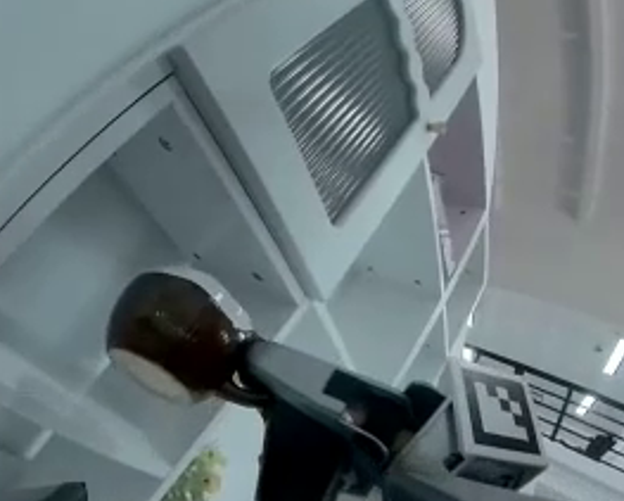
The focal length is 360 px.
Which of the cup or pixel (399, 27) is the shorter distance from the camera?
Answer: Pretty sure it's the cup.
